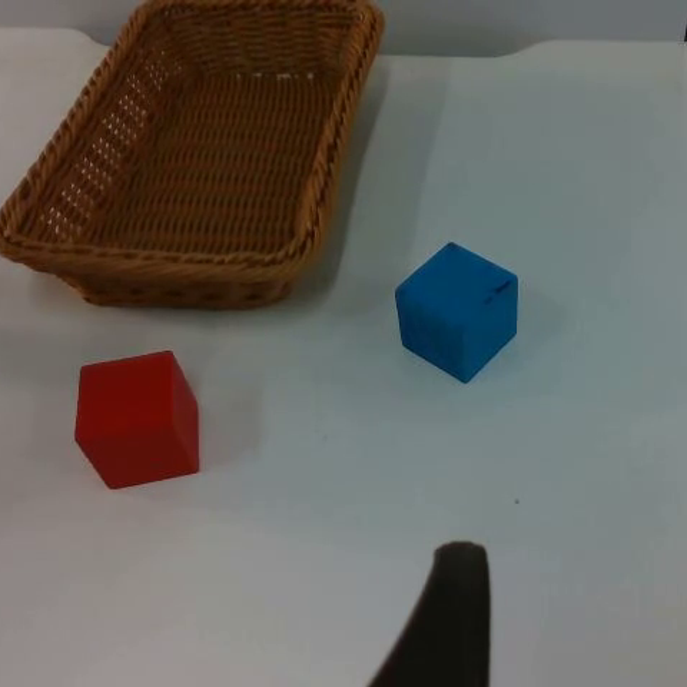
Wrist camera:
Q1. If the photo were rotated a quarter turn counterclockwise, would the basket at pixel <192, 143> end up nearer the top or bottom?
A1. Bottom.

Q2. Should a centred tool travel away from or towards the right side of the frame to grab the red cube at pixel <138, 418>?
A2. Away from.

